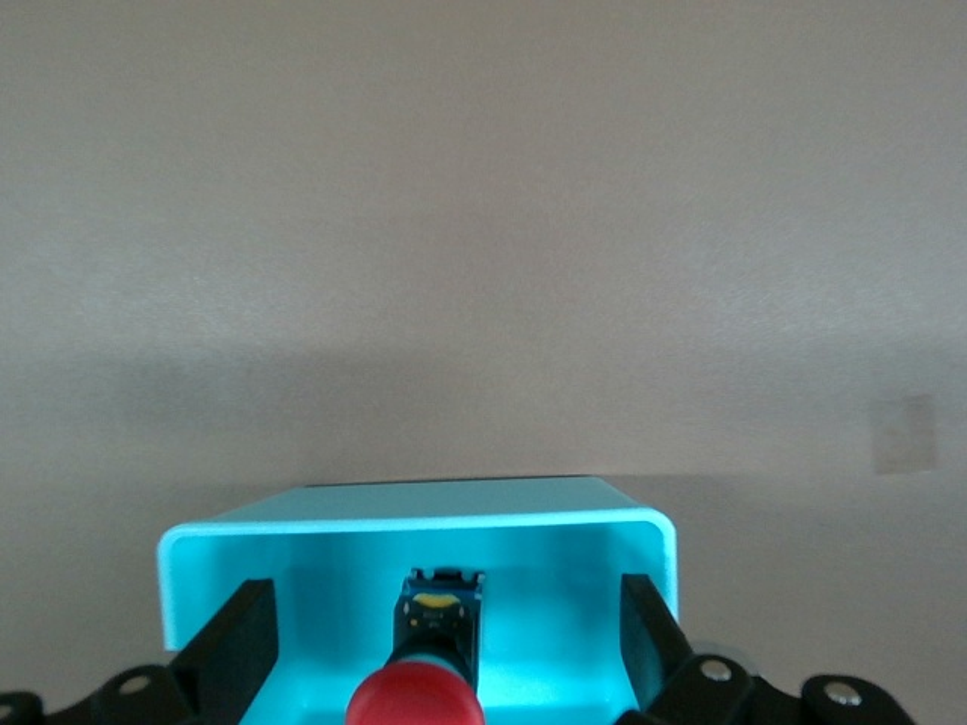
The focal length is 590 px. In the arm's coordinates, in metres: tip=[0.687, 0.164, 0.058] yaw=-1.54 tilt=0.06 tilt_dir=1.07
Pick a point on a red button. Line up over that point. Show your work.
Red button: at (419, 703)
Going straight down, the gripper lands at: (471, 515)
Offset right in the picture ≈ -0.008 m
Offset up in the picture ≈ -0.026 m
Picture right, in the arm's axes = (cos(yaw), sin(yaw)) = (cos(-1.54), sin(-1.54)) = (0.031, -1.000)
Picture up, in the arm's axes = (-sin(yaw), cos(yaw)) = (1.000, 0.031)
Move = offset right × picture right + offset up × picture up = -0.008 × (0.031, -1.000) + (-0.026) × (1.000, 0.031) = (-0.026, 0.007) m
Goal = tip + move = (0.687, 0.164) + (-0.026, 0.007) = (0.661, 0.171) m
Distance to move = √((-0.026)² + 0.007²) = 0.027 m
Already lined up (within 0.02 m)? 0.027 ≥ 0.02, so no
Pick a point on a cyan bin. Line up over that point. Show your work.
Cyan bin: at (416, 521)
Going straight down, the gripper lands at: (471, 515)
Offset right in the picture ≈ -0.009 m
Offset up in the picture ≈ 0.019 m
Picture right, in the arm's axes = (cos(yaw), sin(yaw)) = (cos(-1.54), sin(-1.54)) = (0.031, -1.000)
Picture up, in the arm's axes = (-sin(yaw), cos(yaw)) = (1.000, 0.031)
Move = offset right × picture right + offset up × picture up = -0.009 × (0.031, -1.000) + 0.019 × (1.000, 0.031) = (0.019, 0.010) m
Goal = tip + move = (0.687, 0.164) + (0.019, 0.010) = (0.706, 0.174) m
Distance to move = √(0.019² + 0.010²) = 0.021 m
Already lined up (within 0.02 m)? 0.021 ≥ 0.02, so no
